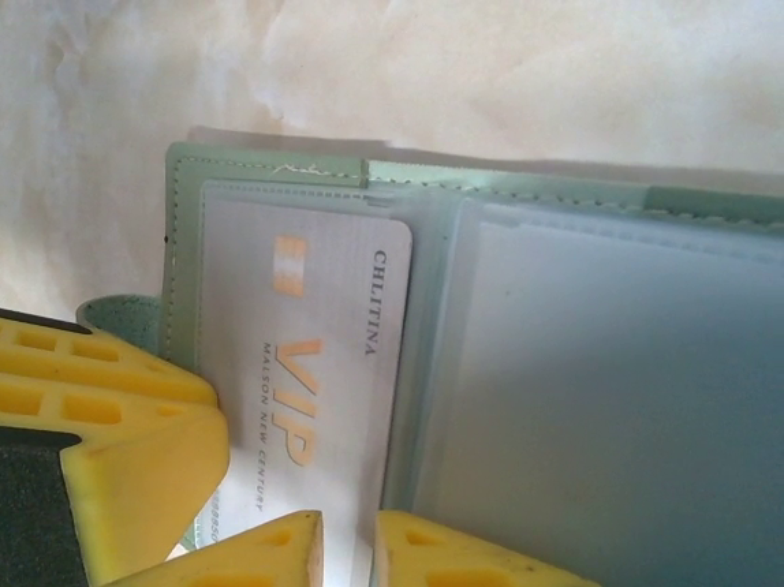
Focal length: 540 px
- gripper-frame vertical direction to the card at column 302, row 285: up
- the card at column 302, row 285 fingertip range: 45 millimeters
